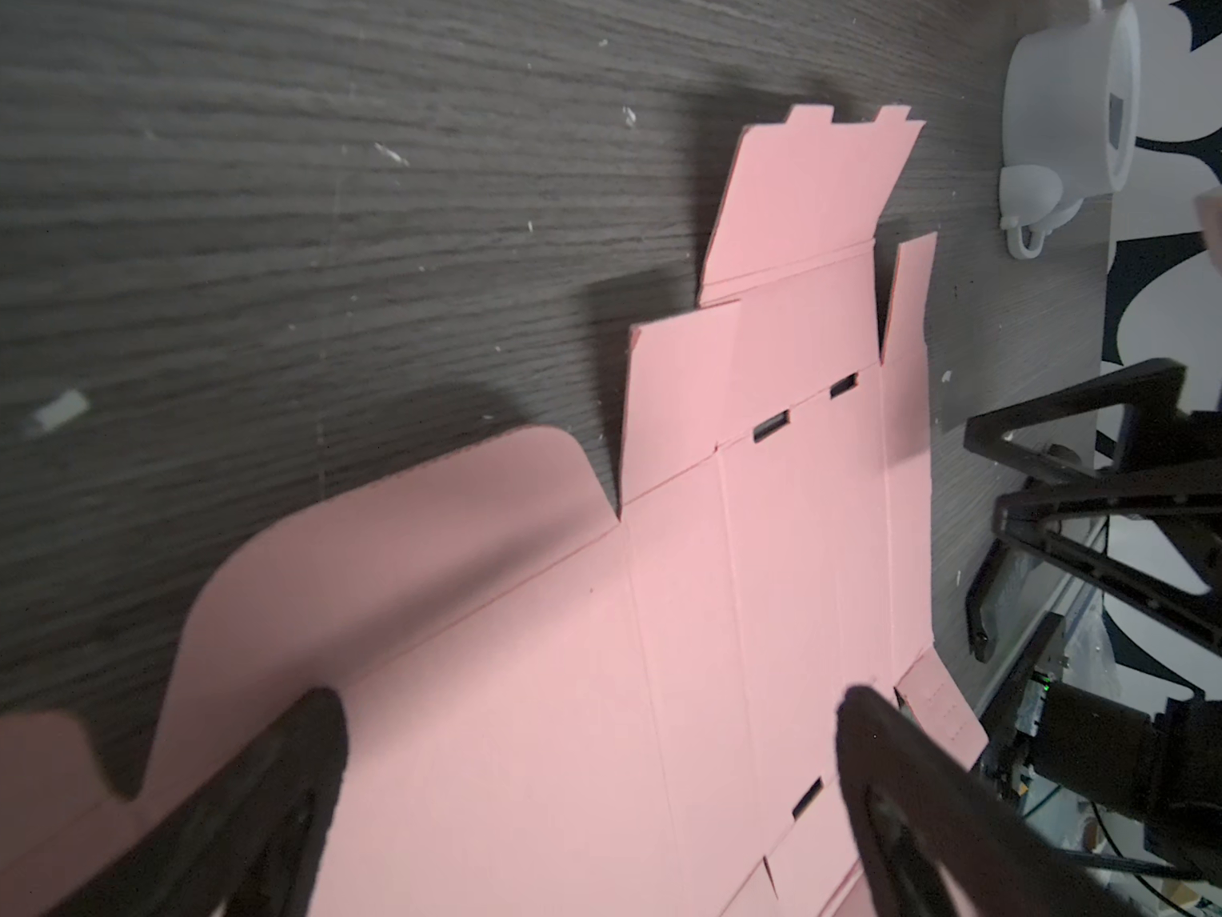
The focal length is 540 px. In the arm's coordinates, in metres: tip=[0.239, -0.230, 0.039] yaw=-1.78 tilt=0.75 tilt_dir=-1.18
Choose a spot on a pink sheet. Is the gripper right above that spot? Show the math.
Pink sheet: at (626, 579)
Going straight down, the gripper lands at: (494, 656)
Error right in the picture ≈ 0.039 m
Error up in the picture ≈ 0.007 m
Picture right, in the arm's axes = (cos(yaw), sin(yaw)) = (cos(-1.78), sin(-1.78)) = (-0.208, -0.978)
Picture up, in the arm's axes = (-sin(yaw), cos(yaw)) = (0.978, -0.208)
Move = error right × picture right + error up × picture up = 0.039 × (-0.208, -0.978) + 0.007 × (0.978, -0.208) = (-0.001, -0.040) m
Goal = tip + move = (0.239, -0.230) + (-0.001, -0.040) = (0.238, -0.270) m
Length of the move = √((-0.001)² + (-0.040)²) = 0.040 m
Lined up (within 0.02 m)? 0.040 ≥ 0.02, so no
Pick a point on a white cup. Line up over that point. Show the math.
White cup: at (1068, 115)
Going straight down, the gripper lands at: (494, 656)
Error right in the picture ≈ 0.307 m
Error up in the picture ≈ 0.178 m
Picture right, in the arm's axes = (cos(yaw), sin(yaw)) = (cos(-1.78), sin(-1.78)) = (-0.208, -0.978)
Picture up, in the arm's axes = (-sin(yaw), cos(yaw)) = (0.978, -0.208)
Move = error right × picture right + error up × picture up = 0.307 × (-0.208, -0.978) + 0.178 × (0.978, -0.208) = (0.110, -0.337) m
Goal = tip + move = (0.239, -0.230) + (0.110, -0.337) = (0.349, -0.567) m
Length of the move = √(0.110² + (-0.337)²) = 0.354 m
Lined up before moving (within 0.02 m)? 0.354 ≥ 0.02, so no
